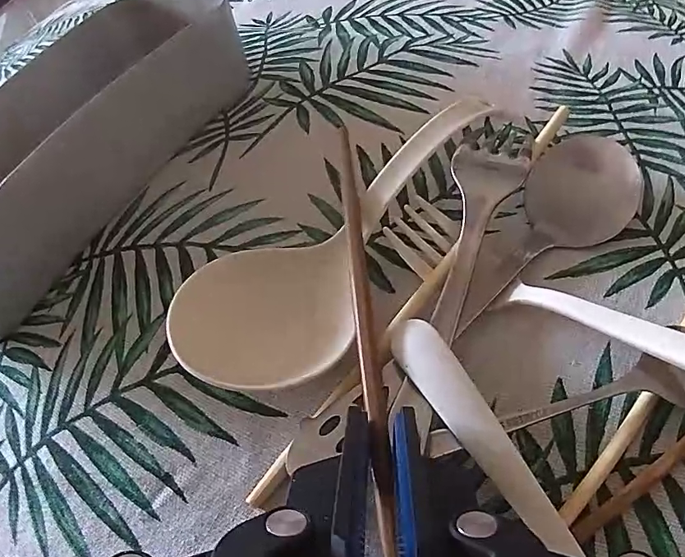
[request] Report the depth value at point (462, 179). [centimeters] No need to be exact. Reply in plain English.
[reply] About 17 centimeters.
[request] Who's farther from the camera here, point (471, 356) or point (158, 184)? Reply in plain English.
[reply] That's point (158, 184).
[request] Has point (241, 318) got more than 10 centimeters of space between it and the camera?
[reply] Yes
